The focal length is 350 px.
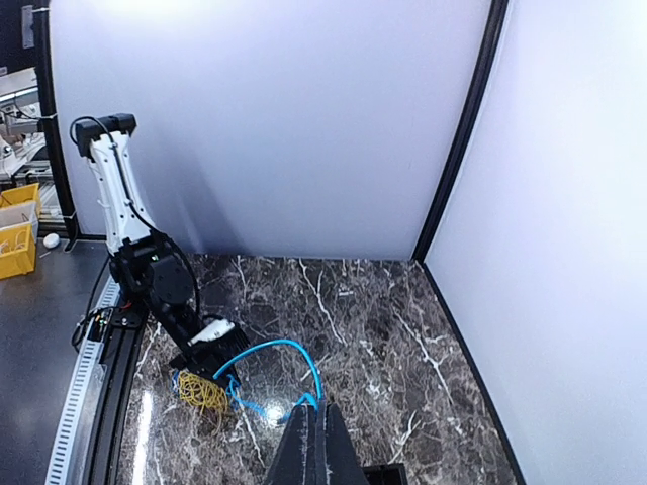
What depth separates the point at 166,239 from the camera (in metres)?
0.519

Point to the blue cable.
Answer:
(283,342)

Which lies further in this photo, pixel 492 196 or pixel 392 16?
pixel 492 196

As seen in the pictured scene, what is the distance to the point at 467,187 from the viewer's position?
2.657 ft

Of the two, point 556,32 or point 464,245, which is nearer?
point 556,32

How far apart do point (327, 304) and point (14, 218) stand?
93.8 cm

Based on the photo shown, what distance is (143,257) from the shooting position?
0.488 meters

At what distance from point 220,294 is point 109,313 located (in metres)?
0.261

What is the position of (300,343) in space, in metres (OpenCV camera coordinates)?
(-0.027, 0.206, 0.696)

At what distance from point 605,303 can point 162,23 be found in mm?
952

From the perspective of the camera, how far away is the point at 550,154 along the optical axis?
0.531m

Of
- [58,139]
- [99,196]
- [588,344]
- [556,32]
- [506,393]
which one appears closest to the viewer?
[588,344]

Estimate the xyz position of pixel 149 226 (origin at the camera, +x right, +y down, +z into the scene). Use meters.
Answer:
(-0.259, -0.026, 0.503)

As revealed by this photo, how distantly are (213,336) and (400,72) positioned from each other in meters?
0.664

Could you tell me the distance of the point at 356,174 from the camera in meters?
0.852

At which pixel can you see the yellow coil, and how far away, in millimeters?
(202,389), 546 millimeters

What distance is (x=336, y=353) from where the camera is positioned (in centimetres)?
68.7

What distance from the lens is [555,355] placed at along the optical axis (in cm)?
49.2

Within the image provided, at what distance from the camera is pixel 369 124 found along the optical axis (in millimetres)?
775
